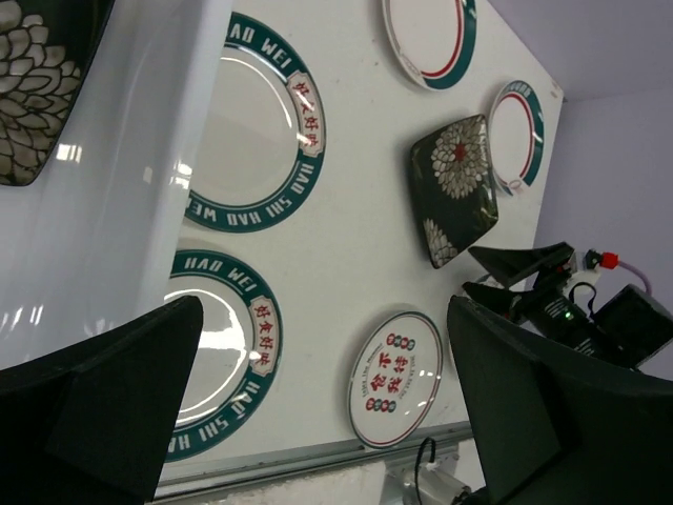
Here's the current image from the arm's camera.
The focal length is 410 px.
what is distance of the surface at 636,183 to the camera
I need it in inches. ~30.5 in
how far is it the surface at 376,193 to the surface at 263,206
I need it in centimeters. ~17.4 cm
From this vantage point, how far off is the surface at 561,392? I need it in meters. ~0.074 m
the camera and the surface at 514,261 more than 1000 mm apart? No
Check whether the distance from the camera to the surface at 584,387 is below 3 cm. No
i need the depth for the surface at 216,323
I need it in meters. ~0.409 m
